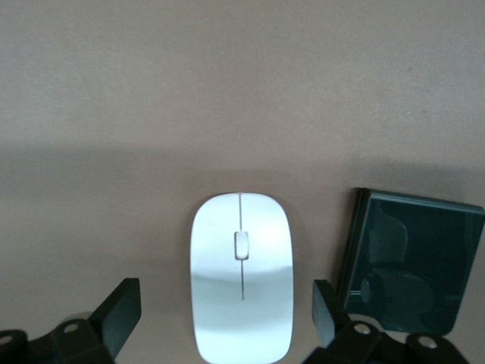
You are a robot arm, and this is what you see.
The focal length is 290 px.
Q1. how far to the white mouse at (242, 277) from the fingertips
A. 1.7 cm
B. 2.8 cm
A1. A. 1.7 cm

